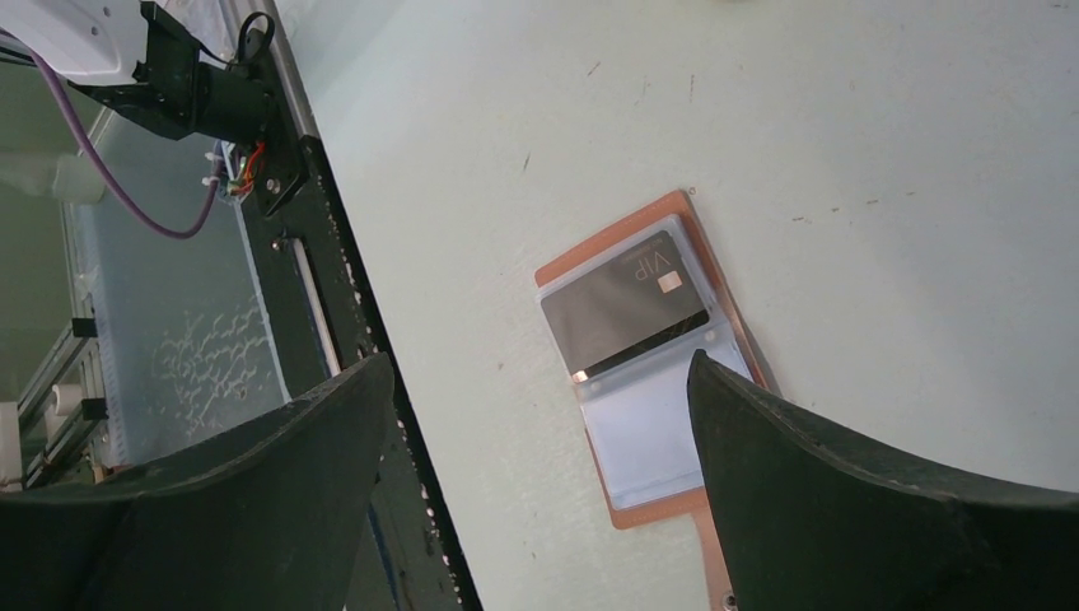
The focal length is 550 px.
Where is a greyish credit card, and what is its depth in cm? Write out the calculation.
Location: (631, 304)
Endpoints: (554, 337), (689, 273)
Apparent size = √((689 − 554)² + (337 − 273)²) = 149 px
Physical size ≈ 8.4 cm
Depth = focal length × physical size ÷ apparent size = 550 × 8.4 ÷ 149 = 31.0 cm
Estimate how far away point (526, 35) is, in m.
0.369
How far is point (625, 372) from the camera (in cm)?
29.9
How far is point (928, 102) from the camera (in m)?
0.239
